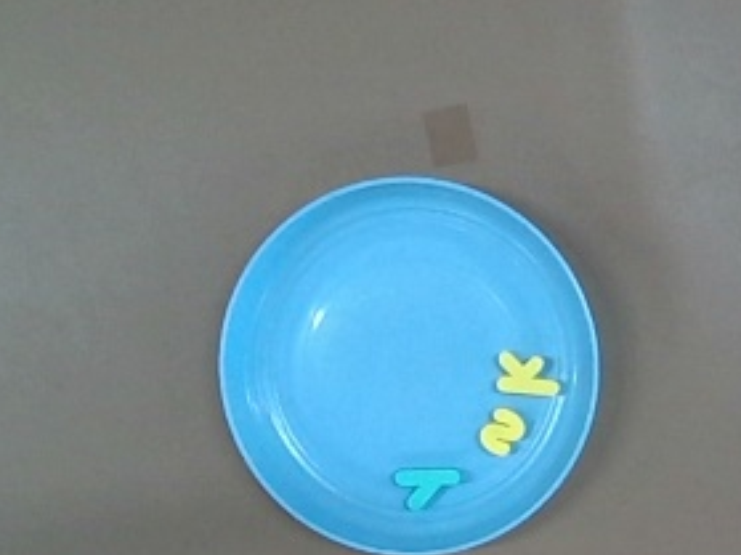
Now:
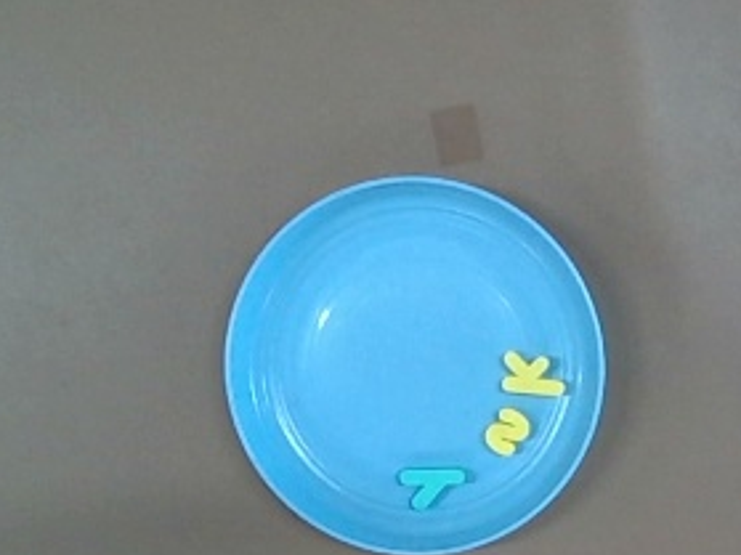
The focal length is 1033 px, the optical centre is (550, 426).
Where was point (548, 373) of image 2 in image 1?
[542, 373]
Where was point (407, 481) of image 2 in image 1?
[402, 482]
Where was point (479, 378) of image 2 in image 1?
[474, 378]
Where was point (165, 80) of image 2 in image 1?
[159, 83]
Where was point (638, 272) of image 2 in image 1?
[632, 271]
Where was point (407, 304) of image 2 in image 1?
[402, 304]
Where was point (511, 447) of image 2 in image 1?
[506, 447]
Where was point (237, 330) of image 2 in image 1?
[232, 332]
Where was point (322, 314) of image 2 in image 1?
[317, 315]
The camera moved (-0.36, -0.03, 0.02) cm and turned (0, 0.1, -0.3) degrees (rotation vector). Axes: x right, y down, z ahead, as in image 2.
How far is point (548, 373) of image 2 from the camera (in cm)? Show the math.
Same point in image 1: (542, 373)
Lens distortion: small
With the camera's turn undone = (542, 373) rotated by (0, -0.1, 0.3) degrees = (540, 373)
Disparity in x = 540 − 548 = -8 px, too small to triangulate
Depth ≈ 55.3 cm
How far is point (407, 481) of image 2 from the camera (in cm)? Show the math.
Same point in image 1: (402, 482)
Lens distortion: small
With the camera's turn undone = (402, 482) rotated by (0, -0.1, 0.3) degrees = (400, 481)
Disparity in x = 400 − 407 = -7 px, too small to triangulate
Depth ≈ 56.1 cm
